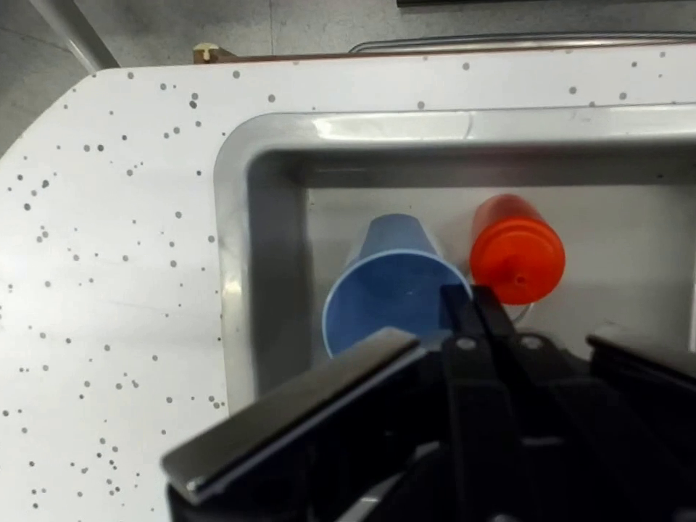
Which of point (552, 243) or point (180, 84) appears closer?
point (552, 243)

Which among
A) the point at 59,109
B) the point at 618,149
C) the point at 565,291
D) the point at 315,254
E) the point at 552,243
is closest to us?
the point at 552,243

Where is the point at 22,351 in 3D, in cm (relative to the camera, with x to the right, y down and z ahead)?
(-15.8, 4.4, 27.2)

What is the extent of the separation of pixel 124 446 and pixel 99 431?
0.047 ft

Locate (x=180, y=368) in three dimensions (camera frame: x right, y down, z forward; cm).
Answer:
(-7.9, 5.1, 25.7)

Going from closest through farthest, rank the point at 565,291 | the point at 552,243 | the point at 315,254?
the point at 552,243
the point at 565,291
the point at 315,254

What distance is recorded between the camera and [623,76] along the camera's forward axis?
191 millimetres

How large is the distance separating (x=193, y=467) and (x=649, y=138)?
195 mm

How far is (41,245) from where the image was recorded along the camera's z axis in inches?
10.25

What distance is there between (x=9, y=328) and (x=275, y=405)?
0.228 metres

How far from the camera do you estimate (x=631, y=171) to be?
26.0cm

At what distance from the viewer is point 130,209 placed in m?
0.248

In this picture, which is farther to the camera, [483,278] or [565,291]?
[565,291]

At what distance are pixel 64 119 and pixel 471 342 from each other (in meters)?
0.214

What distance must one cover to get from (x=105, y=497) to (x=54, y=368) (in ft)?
0.229

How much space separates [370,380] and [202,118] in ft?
0.550

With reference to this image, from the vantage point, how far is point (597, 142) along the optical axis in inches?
7.93

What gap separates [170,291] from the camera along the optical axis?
0.252m

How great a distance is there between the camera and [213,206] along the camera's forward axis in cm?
24.0

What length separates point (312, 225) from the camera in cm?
29.9

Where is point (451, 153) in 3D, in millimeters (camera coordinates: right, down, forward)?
(46, -48, 233)

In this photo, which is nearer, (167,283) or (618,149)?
(618,149)

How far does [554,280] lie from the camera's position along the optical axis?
7.45 inches
